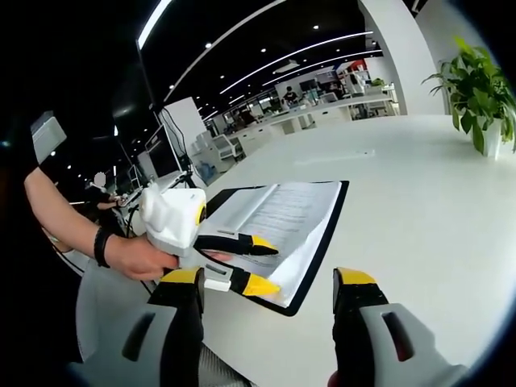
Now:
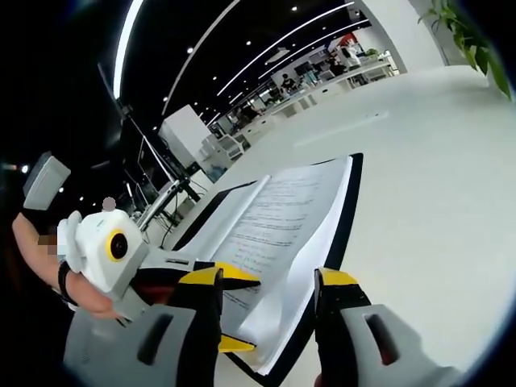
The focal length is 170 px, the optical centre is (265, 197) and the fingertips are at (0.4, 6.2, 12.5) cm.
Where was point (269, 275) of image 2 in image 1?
[284, 249]
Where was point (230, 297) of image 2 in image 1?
[254, 261]
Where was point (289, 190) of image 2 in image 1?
[295, 197]
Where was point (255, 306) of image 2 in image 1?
[278, 265]
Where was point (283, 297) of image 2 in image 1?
[298, 261]
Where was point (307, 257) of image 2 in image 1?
[309, 240]
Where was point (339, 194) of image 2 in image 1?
[330, 206]
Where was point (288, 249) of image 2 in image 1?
[296, 234]
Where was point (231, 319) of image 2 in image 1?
[259, 275]
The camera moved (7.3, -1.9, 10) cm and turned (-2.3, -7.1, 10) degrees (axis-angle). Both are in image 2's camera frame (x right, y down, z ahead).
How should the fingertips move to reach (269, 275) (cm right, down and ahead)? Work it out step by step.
Same point in image 1: (284, 249)
Lens distortion: small
Corrected for the turn = (284, 249) rotated by (2.3, 7.1, -10) degrees = (314, 237)
Shift in x = 314 − 269 = 45 px
Pixels from centre = 314 − 265 = 49 px
Depth = (focal length × move right − pixels from centre × move ahead) / shift = (170 × 7.3 − 49 × 10) / 45 = (1241 − 490) / 45 = 751 / 45 = 16.7 cm
Right of the camera ≈ 0.5 cm
Down from the camera ≈ 8.3 cm
Offset = (right, down, depth) − fingertips = (0.5, 8.3, 16.7) − (0.4, 6.2, 12.5) = (0.1, 2.1, 4.2) cm
Is that point where the fingertips would close? no
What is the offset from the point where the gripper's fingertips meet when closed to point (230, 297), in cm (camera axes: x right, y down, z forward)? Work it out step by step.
Same point in image 1: (254, 261)
Lens distortion: too large to triangulate
Depth ≈ 16.6 cm
Right of the camera ≈ -4.0 cm
Down from the camera ≈ 11.2 cm
Offset = (right, down, depth) − fingertips = (-4.0, 11.2, 16.6) − (0.4, 6.2, 12.5) = (-4.4, 5.0, 4.1) cm
Is that point where the fingertips would close? no
